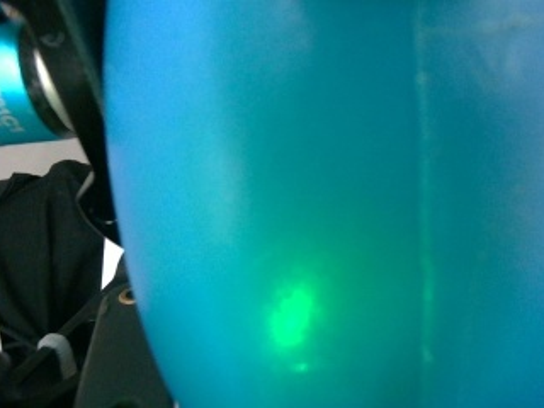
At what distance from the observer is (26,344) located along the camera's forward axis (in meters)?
0.36

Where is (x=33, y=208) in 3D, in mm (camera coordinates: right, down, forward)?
(-238, 4, 376)

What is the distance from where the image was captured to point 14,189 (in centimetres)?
38.8

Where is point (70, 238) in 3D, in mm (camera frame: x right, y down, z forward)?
(-200, 35, 374)

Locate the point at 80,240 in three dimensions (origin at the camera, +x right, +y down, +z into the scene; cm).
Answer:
(-19.0, 3.7, 37.6)

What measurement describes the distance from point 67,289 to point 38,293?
2.5 centimetres

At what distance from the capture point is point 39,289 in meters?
0.36

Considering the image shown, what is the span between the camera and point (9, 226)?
373 millimetres

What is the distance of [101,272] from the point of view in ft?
1.24

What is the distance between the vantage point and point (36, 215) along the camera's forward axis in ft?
1.23

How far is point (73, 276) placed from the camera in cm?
37.2

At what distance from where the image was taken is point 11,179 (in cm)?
39.8

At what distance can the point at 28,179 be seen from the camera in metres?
0.40
